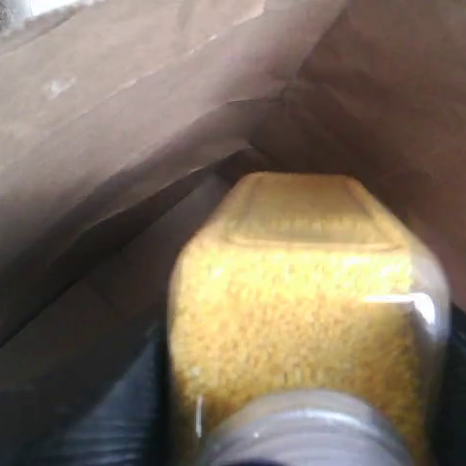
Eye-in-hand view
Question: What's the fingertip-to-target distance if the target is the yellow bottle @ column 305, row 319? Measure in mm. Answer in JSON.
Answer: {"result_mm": 41}

